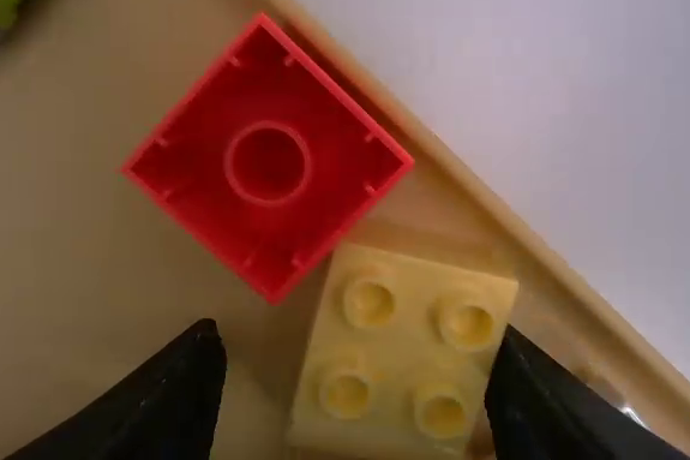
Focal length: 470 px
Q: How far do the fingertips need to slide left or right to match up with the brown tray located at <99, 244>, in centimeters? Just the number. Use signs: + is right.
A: -5.2
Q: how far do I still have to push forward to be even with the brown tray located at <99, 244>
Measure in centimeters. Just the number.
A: 1.0
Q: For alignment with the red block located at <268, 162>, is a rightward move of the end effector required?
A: no
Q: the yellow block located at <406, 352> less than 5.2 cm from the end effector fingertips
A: yes
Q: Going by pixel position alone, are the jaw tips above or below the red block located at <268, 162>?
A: below
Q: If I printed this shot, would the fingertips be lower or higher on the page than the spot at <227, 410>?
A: higher
